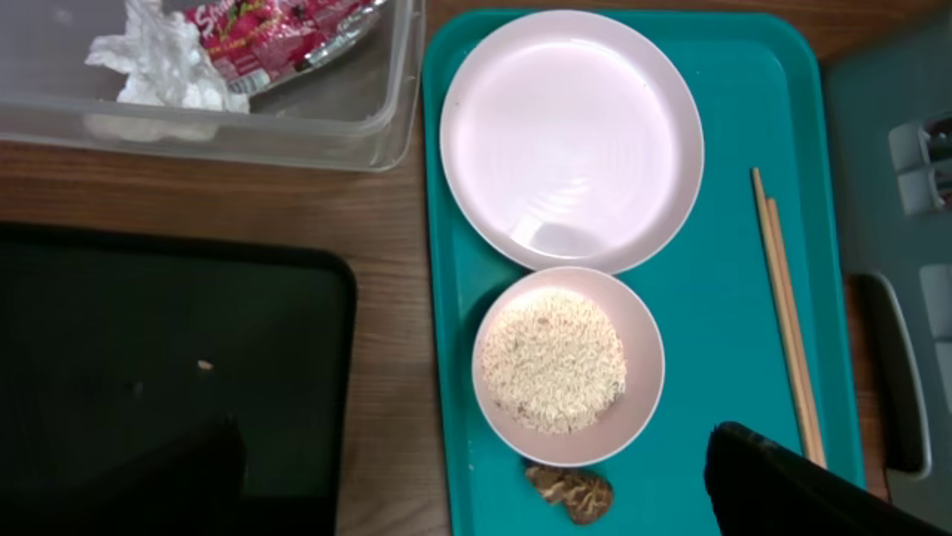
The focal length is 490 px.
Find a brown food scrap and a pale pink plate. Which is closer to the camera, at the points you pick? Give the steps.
Brown food scrap: at (573, 492), depth ≈ 30.4 cm
Pale pink plate: at (573, 134), depth ≈ 34.9 cm
Comparison: 30.4 < 34.9
Closer: brown food scrap
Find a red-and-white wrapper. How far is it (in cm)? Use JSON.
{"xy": [283, 30], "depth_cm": 28.7}
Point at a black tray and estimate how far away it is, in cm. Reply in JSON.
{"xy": [164, 371], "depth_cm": 30.3}
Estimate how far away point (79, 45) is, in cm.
31.0
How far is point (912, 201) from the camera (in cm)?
33.2
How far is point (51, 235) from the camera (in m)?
0.298
